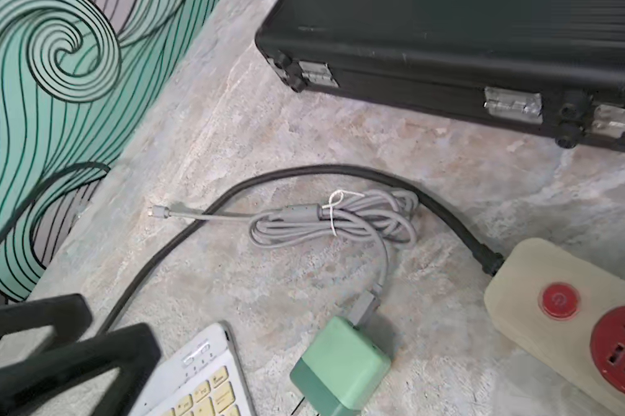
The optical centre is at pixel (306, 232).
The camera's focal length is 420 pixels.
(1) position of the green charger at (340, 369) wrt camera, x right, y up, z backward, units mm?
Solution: (10, -74, -234)
